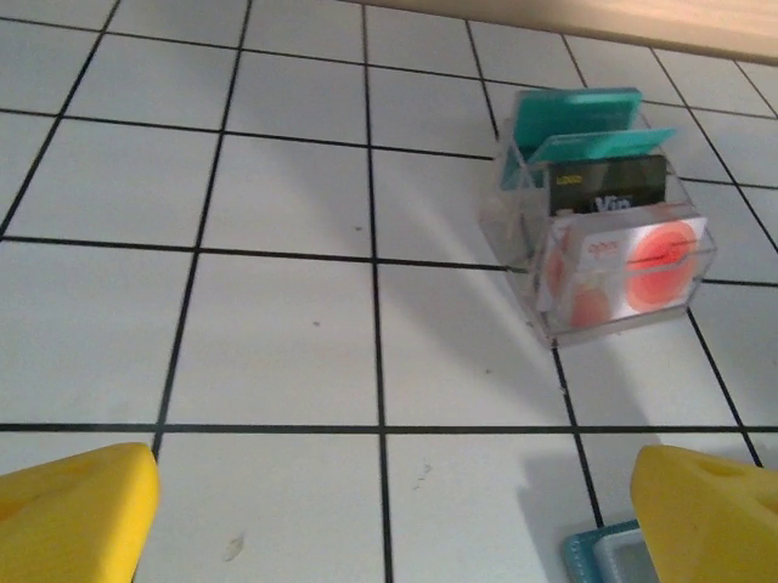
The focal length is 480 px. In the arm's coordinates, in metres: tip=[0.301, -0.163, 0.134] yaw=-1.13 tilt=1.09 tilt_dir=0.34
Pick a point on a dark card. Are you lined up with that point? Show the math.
Dark card: at (608, 187)
Going straight down, the gripper lands at: (332, 552)
Error right in the picture ≈ 0.139 m
Error up in the picture ≈ 0.183 m
Picture right, in the arm's axes = (cos(yaw), sin(yaw)) = (cos(-1.13), sin(-1.13)) = (0.427, -0.904)
Picture up, in the arm's axes = (-sin(yaw), cos(yaw)) = (0.904, 0.427)
Move = error right · picture right + error up · picture up = 0.139 · (0.427, -0.904) + 0.183 · (0.904, 0.427) = (0.225, -0.048) m
Goal = tip + move = (0.301, -0.163) + (0.225, -0.048) = (0.526, -0.211) m
Distance to move = √(0.225² + (-0.048)²) = 0.230 m
Lined up (within 0.02 m)? 0.230 ≥ 0.02, so no
